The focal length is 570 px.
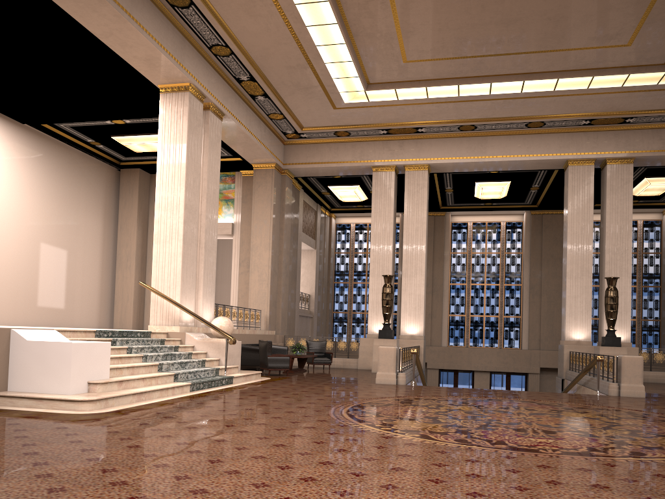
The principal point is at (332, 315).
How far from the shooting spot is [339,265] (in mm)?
25682

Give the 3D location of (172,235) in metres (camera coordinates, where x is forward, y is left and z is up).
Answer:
(12.36, 3.46, 1.72)

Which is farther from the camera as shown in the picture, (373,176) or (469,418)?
(373,176)

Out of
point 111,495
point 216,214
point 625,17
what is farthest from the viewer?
point 216,214

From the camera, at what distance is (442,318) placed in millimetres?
23998

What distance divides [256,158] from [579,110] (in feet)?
30.4

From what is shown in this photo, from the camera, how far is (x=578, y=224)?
54.4 ft

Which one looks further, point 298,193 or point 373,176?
point 298,193

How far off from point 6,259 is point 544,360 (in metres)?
18.8

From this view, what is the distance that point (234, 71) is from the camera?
1369 centimetres

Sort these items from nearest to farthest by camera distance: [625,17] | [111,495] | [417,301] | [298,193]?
[111,495]
[625,17]
[417,301]
[298,193]

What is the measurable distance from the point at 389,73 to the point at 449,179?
639cm

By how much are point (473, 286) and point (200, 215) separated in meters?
14.3

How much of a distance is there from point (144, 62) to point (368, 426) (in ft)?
29.7

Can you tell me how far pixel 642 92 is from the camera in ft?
46.8

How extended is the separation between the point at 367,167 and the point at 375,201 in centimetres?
113

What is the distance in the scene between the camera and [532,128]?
16.7m

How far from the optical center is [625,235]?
16.3 meters

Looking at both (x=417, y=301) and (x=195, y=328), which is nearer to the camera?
(x=195, y=328)

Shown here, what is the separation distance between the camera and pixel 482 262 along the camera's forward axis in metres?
24.3

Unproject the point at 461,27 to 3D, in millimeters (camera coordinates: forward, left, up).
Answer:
(11799, -2658, 5928)

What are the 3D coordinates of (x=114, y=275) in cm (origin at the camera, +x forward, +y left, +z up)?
(1938, 738, 133)

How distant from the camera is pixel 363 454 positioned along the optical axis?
4.92 metres
